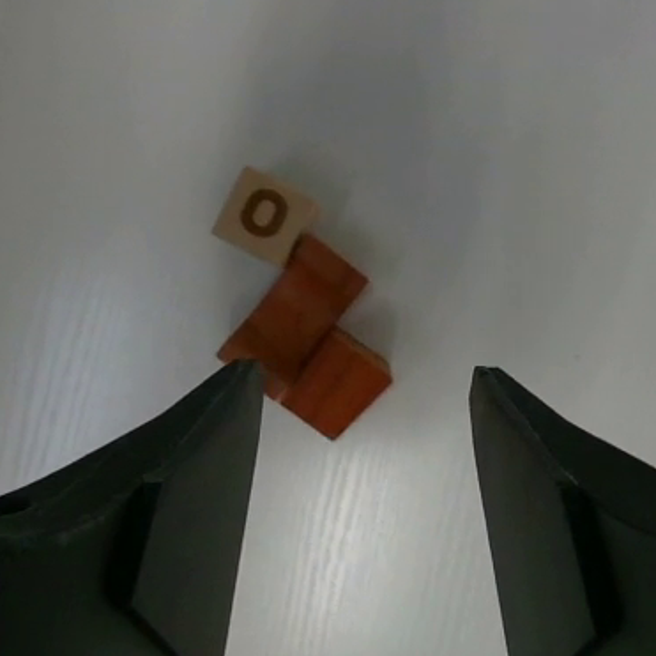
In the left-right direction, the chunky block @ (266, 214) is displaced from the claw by 3.6 centimetres left.
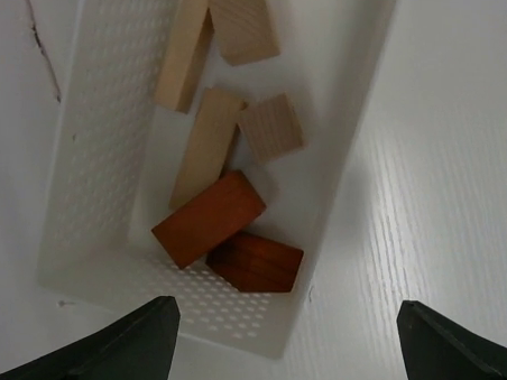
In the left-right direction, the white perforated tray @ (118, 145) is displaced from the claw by 8.9 centimetres left.
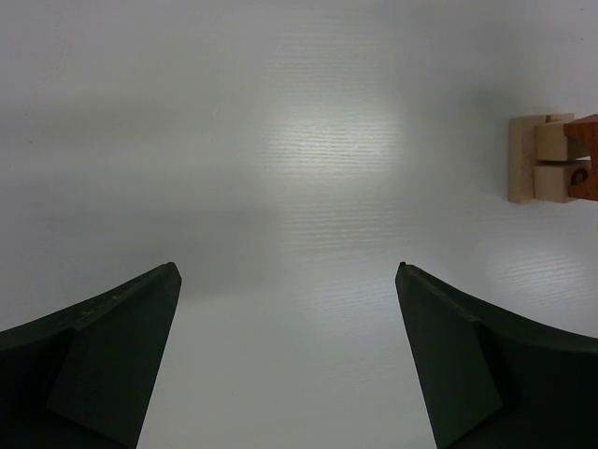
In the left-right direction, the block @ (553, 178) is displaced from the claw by 21.4 centimetres right.
